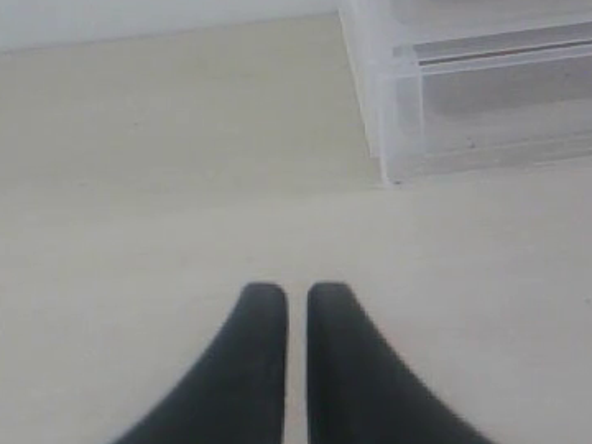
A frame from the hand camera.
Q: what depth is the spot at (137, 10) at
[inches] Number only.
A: 26.0
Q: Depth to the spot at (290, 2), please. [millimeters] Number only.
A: 661
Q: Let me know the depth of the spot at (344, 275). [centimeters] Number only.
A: 42.2
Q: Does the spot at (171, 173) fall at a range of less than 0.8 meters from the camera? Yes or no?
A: yes
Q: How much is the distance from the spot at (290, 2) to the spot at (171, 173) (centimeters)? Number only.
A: 22.1
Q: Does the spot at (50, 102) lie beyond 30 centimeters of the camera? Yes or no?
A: yes
